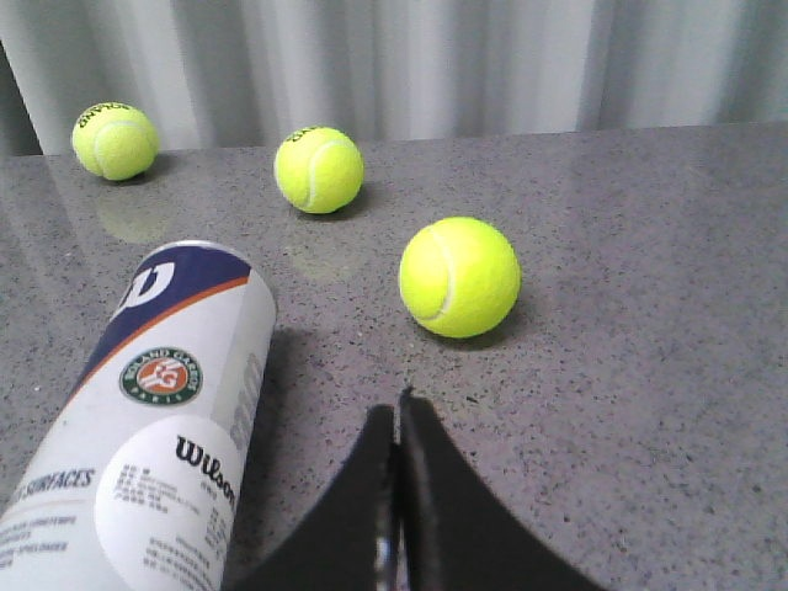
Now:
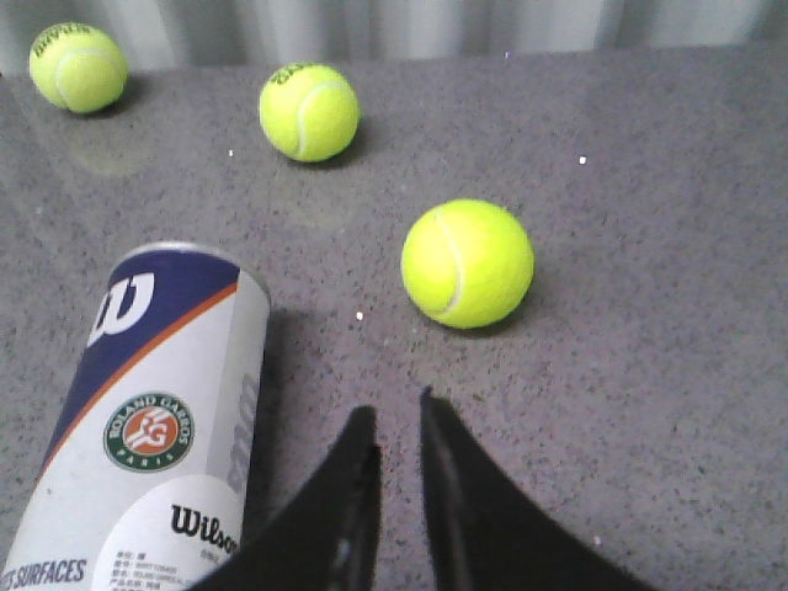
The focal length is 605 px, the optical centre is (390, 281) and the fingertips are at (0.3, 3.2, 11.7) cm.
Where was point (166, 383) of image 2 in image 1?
[180, 342]
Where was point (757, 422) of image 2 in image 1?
[741, 418]
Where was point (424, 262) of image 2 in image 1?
[418, 268]
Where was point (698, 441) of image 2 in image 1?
[684, 433]
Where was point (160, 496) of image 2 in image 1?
[167, 426]
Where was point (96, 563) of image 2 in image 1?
[103, 472]
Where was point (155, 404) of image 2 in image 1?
[169, 356]
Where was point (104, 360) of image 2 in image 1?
[124, 325]
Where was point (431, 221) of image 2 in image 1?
[426, 233]
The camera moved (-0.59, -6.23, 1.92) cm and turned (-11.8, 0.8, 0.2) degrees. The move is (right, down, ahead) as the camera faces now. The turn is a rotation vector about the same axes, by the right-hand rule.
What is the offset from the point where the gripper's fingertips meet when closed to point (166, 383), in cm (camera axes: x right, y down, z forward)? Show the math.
In image 1: (180, 342)
Lens distortion: small
Without the rotation = (180, 342) rotated by (11.8, -0.8, -0.2) degrees = (170, 218)
Disparity in y = 218 − 383 = -165 px
Pixels from centre = 218 − 281 = -63 px
Depth = (focal length × move down − pixels from centre × move ahead) / disparity = (605 × (-6.23) − (-63) × 1.92) / (-165) = (-3769.15 − (-120.96)) / (-165) = -3648.19 / (-165) = 22.1 cm
Right of the camera = (x − centre x) × depth / focal length = (166 − 390) × 22.1 / 605 = -8.2 cm
Down from the camera = (y − centre y) × depth / focal length = (383 − 281) × 22.1 / 605 = 3.7 cm
Offset = (right, down, depth) − fingertips = (-8.2, 3.7, 22.1) − (0.3, 3.2, 11.7) = (-8.5, 0.5, 10.4) cm
Would closing now pinch that exact spot? no
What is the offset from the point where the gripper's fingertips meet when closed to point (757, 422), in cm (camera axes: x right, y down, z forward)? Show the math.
In image 1: (741, 418)
Lens distortion: small
Without the rotation = (741, 418) rotated by (11.8, -0.8, -0.2) degrees = (722, 289)
Disparity in y = 289 − 422 = -133 px
Pixels from centre = 289 − 281 = 8 px
Depth = (focal length × move down − pixels from centre × move ahead) / disparity = (605 × (-6.23) − 8 × 1.92) / (-133) = (-3769.15 − 15.36) / (-133) = -3784.51 / (-133) = 28.5 cm
Right of the camera ≈ 17.1 cm
Down from the camera ≈ 6.6 cm
Offset = (right, down, depth) − fingertips = (17.1, 6.6, 28.5) − (0.3, 3.2, 11.7) = (16.8, 3.4, 16.8) cm
Would closing now pinch that exact spot? no
